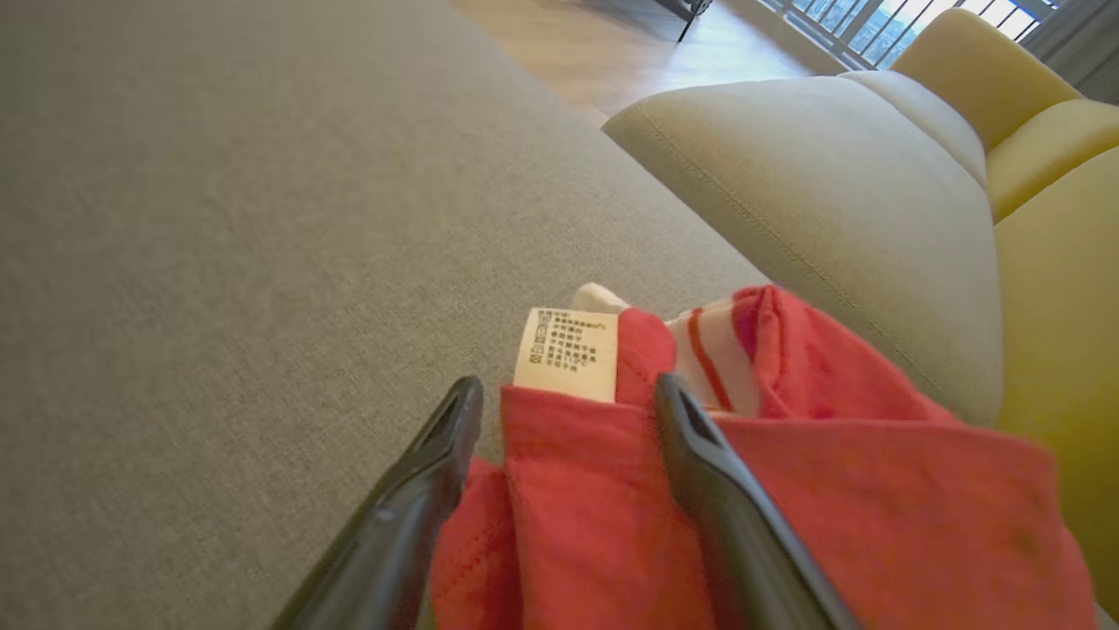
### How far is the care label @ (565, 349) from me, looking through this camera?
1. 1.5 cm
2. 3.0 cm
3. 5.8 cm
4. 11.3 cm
4

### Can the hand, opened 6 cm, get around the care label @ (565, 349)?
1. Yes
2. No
1

